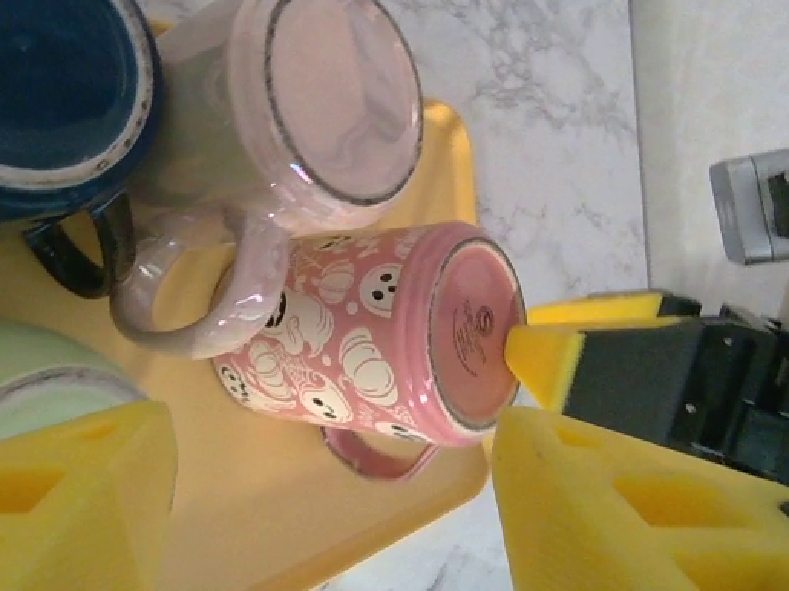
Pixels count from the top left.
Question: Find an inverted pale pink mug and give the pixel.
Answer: column 333, row 68

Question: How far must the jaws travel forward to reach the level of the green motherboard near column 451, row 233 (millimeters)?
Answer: I can't see the green motherboard here.

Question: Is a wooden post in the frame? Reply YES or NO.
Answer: NO

